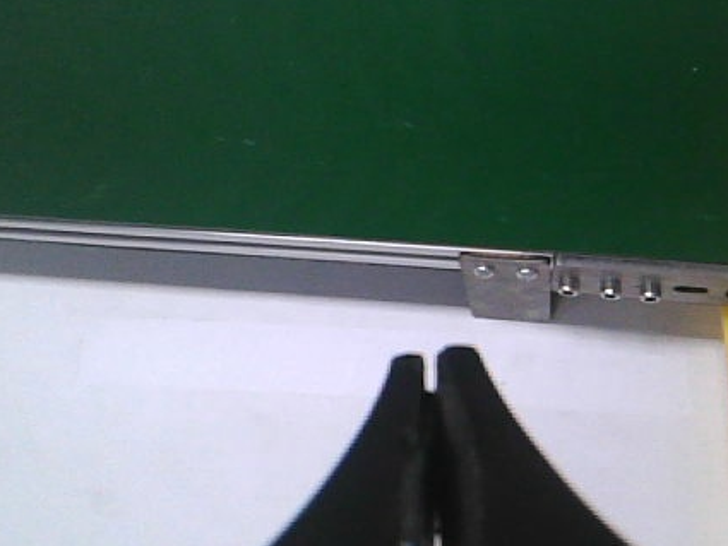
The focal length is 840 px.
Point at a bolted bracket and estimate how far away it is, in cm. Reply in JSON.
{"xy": [504, 284], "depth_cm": 32.2}
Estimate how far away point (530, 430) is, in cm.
34.5
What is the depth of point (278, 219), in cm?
31.9
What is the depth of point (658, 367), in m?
0.350
